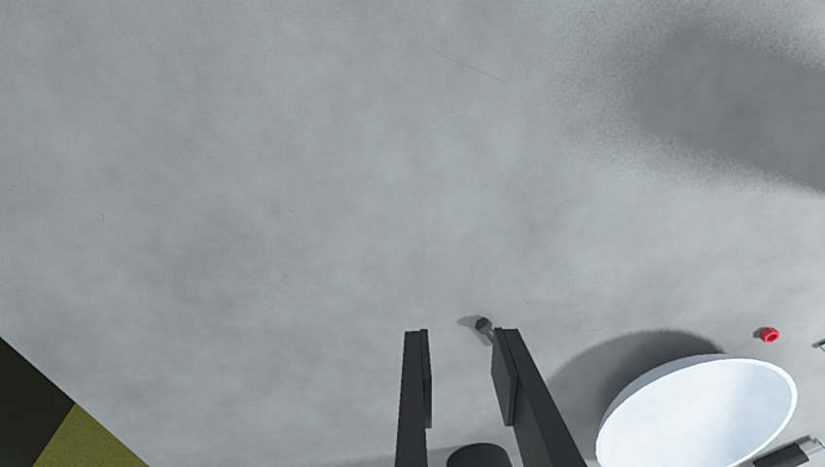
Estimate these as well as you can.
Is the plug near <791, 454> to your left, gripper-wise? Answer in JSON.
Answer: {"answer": false}
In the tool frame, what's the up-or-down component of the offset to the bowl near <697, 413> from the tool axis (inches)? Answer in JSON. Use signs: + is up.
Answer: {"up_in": -7.2}
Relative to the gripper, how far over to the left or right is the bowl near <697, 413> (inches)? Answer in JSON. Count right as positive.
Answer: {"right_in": 8.2}
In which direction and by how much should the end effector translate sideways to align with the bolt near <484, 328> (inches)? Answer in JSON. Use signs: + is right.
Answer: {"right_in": 1.3}
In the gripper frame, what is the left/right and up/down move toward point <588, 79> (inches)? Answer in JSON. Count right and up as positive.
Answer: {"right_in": 2.8, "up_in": 2.6}
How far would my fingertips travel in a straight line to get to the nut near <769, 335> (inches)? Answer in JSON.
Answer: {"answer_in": 11.3}
